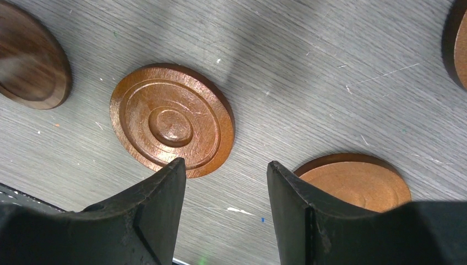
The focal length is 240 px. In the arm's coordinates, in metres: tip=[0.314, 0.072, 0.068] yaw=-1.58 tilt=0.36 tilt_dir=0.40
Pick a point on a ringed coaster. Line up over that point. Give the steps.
Ringed coaster: at (172, 127)
Where the gripper would land: (236, 124)
Error right in the picture ≈ -0.056 m
Error up in the picture ≈ -0.009 m
Picture right, in the arm's axes = (cos(yaw), sin(yaw)) = (cos(-1.58), sin(-1.58)) = (-0.009, -1.000)
Picture up, in the arm's axes = (-sin(yaw), cos(yaw)) = (1.000, -0.009)
Move = error right × picture right + error up × picture up = -0.056 × (-0.009, -1.000) + (-0.009) × (1.000, -0.009) = (-0.008, 0.056) m
Target = tip + move = (0.314, 0.072) + (-0.008, 0.056) = (0.306, 0.128) m
Distance to move = √((-0.008)² + 0.056²) = 0.057 m
Lined up already (within 0.02 m)? 0.057 ≥ 0.02, so no
